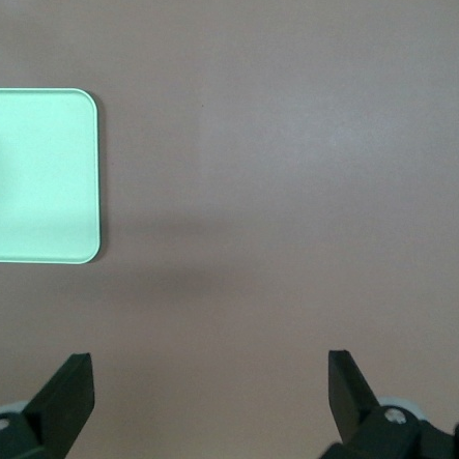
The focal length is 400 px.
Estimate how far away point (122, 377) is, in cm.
64.9
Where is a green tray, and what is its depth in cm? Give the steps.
Position in the image: (1, 179)
Endpoints: (1, 89), (1, 261)
Size in pixels = 261 - 89 = 172 px
Physical size ≈ 26.7 cm
Depth = focal length * physical size / size in pixels = 400 * 26.7 / 172 = 62.1 cm
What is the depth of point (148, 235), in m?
0.621
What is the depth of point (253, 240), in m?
0.616
